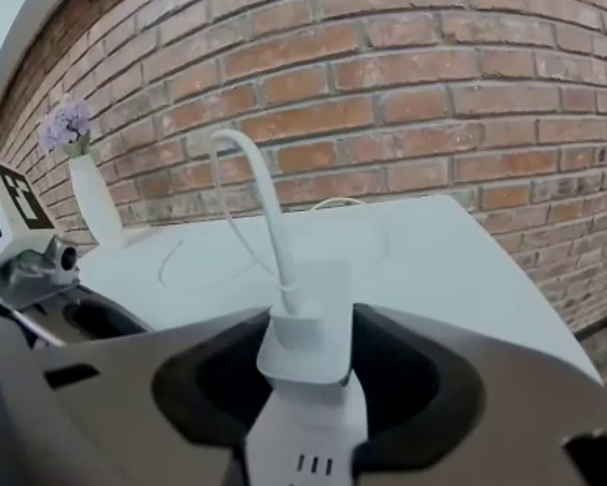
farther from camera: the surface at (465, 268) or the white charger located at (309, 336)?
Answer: The surface at (465, 268).
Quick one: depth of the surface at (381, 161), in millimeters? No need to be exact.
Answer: 343mm.
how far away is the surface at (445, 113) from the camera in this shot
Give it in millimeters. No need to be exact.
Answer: 278mm.
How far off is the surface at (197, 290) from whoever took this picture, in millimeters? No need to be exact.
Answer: 276mm.
